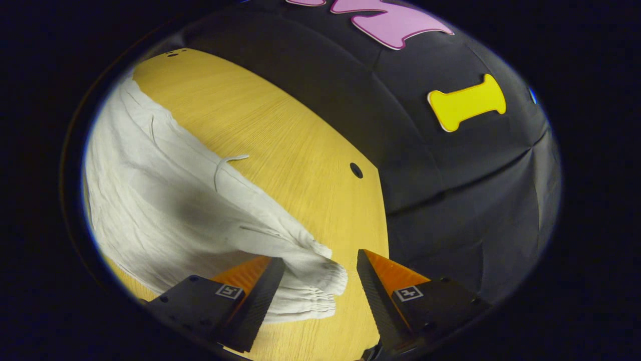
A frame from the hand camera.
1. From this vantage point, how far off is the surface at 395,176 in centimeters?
Looks like 61.1 centimetres.
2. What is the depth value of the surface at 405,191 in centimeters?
It's roughly 60.4 centimetres from the lens.
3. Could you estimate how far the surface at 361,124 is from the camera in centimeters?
The camera is 45.6 centimetres from the surface at 361,124.
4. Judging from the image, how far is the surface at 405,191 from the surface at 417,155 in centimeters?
Straight line: 18.5 centimetres.
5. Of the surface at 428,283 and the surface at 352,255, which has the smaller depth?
It looks like the surface at 428,283 is nearer.
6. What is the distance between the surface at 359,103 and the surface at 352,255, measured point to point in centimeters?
That's roughly 42.8 centimetres.
